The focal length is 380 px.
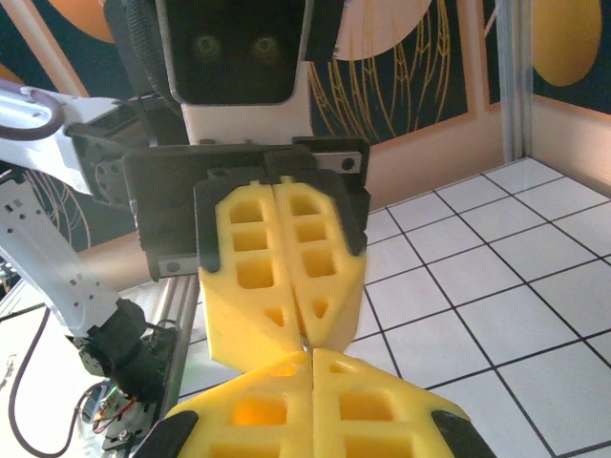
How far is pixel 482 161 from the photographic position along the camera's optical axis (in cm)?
80.3

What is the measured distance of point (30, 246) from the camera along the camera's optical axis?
40.7cm

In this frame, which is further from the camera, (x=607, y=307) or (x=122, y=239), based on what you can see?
(x=122, y=239)

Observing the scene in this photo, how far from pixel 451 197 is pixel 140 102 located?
62.0 centimetres

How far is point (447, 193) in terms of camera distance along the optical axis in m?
0.735

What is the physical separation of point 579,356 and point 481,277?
0.514ft

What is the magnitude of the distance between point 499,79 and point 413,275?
443 millimetres

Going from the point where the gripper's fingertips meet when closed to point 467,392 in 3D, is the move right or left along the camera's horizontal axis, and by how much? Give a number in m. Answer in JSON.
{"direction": "right", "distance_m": 0.172}

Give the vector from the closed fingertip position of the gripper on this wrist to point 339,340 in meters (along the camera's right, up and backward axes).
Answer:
(0.008, 0.004, -0.015)

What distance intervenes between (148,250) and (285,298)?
0.084 meters

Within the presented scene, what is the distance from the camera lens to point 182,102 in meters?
0.126

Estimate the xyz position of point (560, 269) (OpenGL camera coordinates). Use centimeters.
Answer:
(33.9, -4.9, -49.5)

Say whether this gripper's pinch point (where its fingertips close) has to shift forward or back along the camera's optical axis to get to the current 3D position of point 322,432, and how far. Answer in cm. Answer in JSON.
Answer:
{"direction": "back", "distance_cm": 3.5}

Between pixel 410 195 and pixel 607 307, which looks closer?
pixel 607 307

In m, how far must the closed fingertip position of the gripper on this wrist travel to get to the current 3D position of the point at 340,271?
0.031

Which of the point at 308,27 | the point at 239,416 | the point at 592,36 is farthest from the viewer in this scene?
the point at 592,36

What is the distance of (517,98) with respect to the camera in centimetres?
72.4

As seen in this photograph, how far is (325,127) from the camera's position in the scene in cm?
73.1

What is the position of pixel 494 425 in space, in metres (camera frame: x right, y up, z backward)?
(0.186, -0.189, -0.368)

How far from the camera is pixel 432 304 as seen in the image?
517 mm

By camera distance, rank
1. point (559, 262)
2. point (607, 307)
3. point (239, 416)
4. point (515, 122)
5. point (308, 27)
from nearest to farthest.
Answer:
point (239, 416) → point (308, 27) → point (607, 307) → point (559, 262) → point (515, 122)

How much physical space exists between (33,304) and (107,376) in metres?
0.571

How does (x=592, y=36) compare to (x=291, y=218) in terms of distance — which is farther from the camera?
(x=592, y=36)

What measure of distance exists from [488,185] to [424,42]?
289 mm

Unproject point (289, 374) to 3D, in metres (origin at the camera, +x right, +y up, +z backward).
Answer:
(-0.003, -0.030, -0.080)

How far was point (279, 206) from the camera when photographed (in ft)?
0.407

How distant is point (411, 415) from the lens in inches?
2.44
